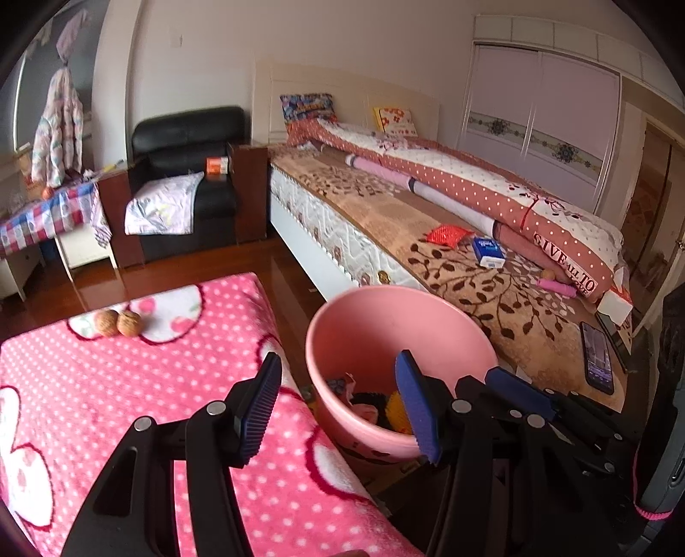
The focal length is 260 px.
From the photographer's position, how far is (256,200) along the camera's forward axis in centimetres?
127.8

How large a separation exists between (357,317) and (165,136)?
1.73 metres

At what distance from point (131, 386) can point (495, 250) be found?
0.63 metres

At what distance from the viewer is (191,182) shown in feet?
3.73

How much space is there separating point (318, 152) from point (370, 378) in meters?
1.26

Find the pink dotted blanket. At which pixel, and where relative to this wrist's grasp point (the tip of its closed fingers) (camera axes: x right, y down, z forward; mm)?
(129, 394), offset (-231, 79, 71)

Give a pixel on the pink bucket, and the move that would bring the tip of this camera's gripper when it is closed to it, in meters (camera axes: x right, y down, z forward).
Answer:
(450, 326), offset (0.153, 0.015, 0.214)

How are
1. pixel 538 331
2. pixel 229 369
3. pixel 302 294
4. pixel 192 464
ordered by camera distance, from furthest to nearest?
pixel 302 294
pixel 538 331
pixel 229 369
pixel 192 464

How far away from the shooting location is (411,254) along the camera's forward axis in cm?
52.3

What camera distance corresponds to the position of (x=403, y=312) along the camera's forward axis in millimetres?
377

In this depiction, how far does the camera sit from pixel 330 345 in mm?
325

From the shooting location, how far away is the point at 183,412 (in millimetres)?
207

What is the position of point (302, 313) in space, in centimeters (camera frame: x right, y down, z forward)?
(-15.7, 9.3, 106.3)

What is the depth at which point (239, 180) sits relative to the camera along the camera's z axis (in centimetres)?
116.9

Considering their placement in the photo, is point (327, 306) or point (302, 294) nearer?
point (327, 306)

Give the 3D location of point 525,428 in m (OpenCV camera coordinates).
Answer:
(0.059, 0.044, 0.060)

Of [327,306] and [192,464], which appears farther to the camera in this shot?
[327,306]

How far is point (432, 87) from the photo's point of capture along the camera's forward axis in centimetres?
189.2

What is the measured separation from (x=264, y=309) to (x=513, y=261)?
52.8 cm
